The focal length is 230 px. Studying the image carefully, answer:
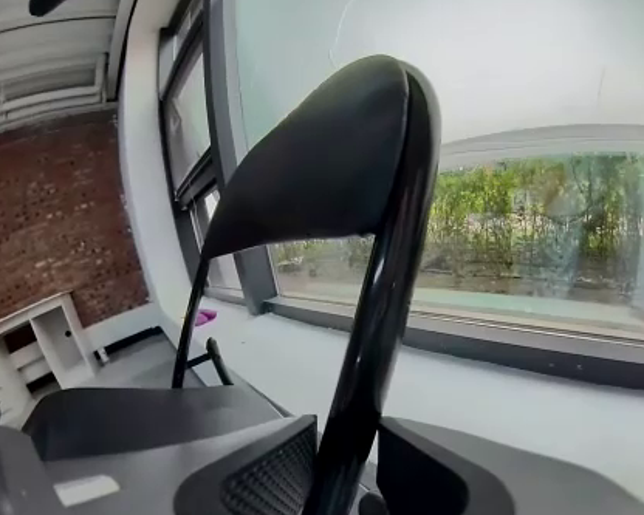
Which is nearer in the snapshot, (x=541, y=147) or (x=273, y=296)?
(x=541, y=147)

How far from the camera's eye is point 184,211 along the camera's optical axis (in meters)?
1.54

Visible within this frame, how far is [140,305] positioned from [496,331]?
2.87 m

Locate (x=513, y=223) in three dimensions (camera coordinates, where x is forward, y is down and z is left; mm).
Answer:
(363, -79, -350)

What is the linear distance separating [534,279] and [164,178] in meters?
1.93

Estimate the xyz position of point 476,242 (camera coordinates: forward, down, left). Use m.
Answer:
(0.423, -0.042, -0.308)

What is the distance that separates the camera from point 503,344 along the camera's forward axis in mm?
321

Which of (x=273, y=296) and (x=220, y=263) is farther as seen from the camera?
(x=220, y=263)

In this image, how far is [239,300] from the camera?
3.605 ft

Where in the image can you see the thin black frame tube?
(350, 379)

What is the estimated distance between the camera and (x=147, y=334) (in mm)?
2121

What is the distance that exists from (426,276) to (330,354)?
0.29 meters

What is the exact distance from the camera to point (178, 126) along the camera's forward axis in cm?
146.6

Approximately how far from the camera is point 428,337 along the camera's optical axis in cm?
43.4

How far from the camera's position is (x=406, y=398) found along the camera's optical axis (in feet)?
1.05

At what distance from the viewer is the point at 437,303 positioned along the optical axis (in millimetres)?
504

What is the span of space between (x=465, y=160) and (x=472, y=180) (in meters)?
0.04

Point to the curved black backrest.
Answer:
[308,166]

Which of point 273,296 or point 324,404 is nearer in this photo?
point 324,404
